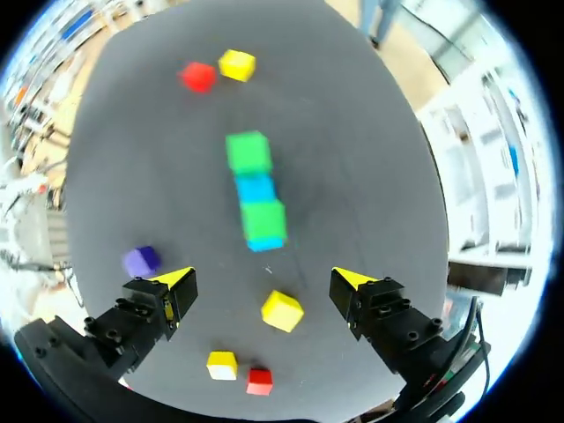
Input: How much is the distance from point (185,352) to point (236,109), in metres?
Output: distance from point (185,352) to point (236,109) is roughly 0.339 metres
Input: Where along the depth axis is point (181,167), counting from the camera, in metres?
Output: The distance from the camera to point (181,167) is 0.202 metres.
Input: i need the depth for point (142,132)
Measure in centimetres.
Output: Along the camera's viewing axis, point (142,132) is 20.2 centimetres out.
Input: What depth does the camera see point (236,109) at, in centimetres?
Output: Point (236,109) is at a depth of 21.4 centimetres.
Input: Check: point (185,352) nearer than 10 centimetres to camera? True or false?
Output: false
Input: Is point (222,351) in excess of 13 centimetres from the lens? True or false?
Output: true
